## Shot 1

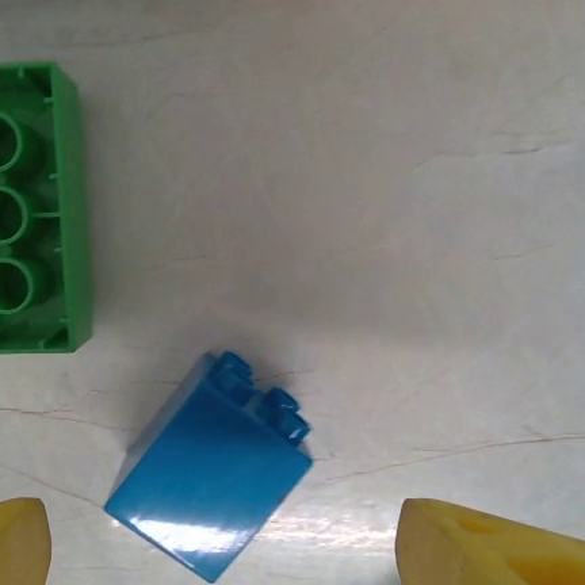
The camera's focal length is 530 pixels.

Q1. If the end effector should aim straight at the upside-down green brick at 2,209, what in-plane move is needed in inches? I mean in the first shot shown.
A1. 2.0 in to the left / 1.7 in up.

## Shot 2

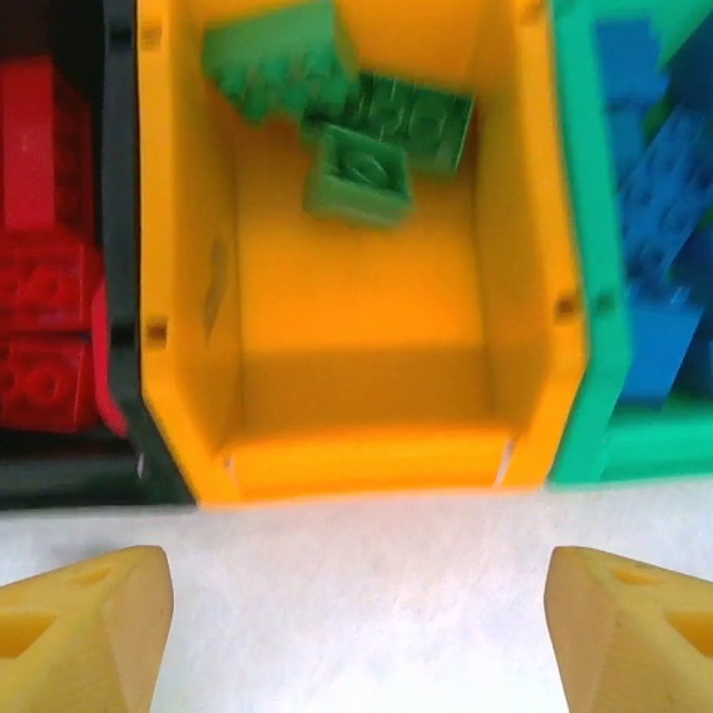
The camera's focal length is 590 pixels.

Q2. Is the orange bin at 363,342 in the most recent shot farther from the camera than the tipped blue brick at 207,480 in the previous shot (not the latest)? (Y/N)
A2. Y.

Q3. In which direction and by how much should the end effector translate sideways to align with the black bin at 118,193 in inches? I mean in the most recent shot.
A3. 2.7 in to the left.

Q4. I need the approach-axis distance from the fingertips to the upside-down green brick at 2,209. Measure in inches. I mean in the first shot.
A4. 2.2 in.

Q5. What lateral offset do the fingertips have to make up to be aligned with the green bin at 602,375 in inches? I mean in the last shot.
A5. 2.7 in to the right.

